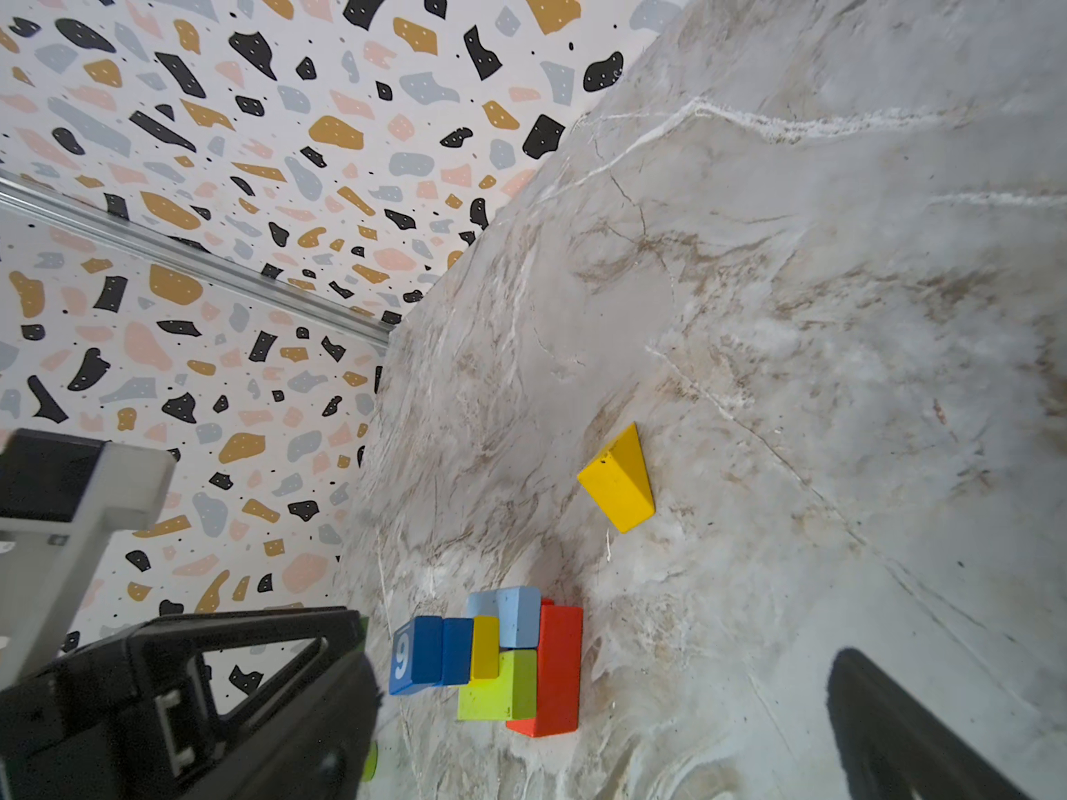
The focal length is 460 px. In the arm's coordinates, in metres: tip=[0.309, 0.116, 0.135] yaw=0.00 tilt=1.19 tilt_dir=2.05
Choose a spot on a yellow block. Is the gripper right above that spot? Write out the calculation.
Yellow block: pixel (615, 478)
Where the gripper would land: (852, 677)
Gap right in the picture ≈ -0.094 m
Gap up in the picture ≈ 0.092 m
Picture right, in the arm's axes = (cos(yaw), sin(yaw)) = (cos(0.00), sin(0.00)) = (1.000, 0.000)
Picture up, in the arm's axes = (-sin(yaw), cos(yaw)) = (0.000, 1.000)
Move = gap right × picture right + gap up × picture up = -0.094 × (1.000, 0.000) + 0.092 × (0.000, 1.000) = (-0.094, 0.092) m
Goal = tip + move = (0.309, 0.116) + (-0.094, 0.092) = (0.215, 0.208) m
Length of the move = √((-0.094)² + 0.092²) = 0.132 m
Lined up (within 0.02 m)? 0.132 ≥ 0.02, so no
